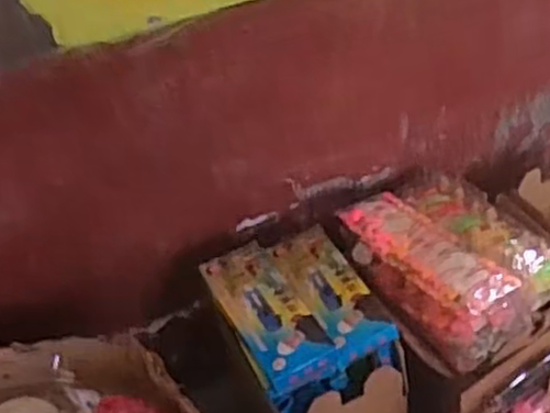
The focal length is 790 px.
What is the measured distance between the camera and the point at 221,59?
30.47 inches

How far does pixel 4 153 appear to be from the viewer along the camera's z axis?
756 mm

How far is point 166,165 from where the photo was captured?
842 millimetres

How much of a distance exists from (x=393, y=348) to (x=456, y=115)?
13.59 inches

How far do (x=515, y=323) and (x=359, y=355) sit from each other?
0.170 metres

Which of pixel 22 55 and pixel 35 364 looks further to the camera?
pixel 35 364

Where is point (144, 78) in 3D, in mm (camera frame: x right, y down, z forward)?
(-119, -118, 761)

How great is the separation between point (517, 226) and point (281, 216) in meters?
0.272

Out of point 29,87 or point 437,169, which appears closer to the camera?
point 29,87

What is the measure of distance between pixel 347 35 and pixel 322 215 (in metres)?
0.221

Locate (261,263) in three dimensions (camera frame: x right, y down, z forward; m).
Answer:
(-0.013, 0.059, 0.840)

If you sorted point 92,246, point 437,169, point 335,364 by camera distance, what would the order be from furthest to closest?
point 437,169 > point 92,246 > point 335,364

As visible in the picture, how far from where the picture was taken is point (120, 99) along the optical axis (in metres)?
0.768

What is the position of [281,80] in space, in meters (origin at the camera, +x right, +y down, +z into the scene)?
(0.008, -0.128, 0.817)

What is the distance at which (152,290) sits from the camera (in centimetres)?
93.0

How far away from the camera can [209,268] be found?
33.35 inches

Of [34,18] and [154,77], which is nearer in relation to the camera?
[34,18]

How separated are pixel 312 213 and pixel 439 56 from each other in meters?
0.237

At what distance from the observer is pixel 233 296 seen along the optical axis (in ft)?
2.650

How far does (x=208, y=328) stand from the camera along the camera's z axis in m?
0.988

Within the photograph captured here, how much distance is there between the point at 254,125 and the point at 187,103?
0.264ft

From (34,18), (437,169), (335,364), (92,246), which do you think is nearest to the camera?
(34,18)

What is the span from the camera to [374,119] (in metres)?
0.932
